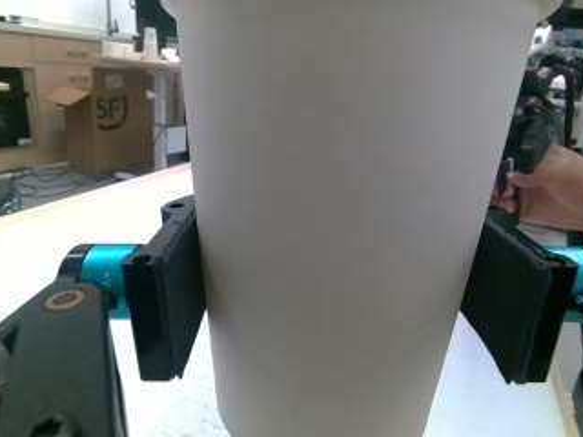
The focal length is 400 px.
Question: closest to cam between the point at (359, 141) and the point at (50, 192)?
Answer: The point at (359, 141)

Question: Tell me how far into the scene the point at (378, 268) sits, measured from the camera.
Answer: 7.0 cm

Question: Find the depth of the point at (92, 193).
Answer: 51.9 cm

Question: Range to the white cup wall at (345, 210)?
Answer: 6.5 cm

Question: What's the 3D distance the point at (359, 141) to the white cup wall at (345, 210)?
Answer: 1.2 cm

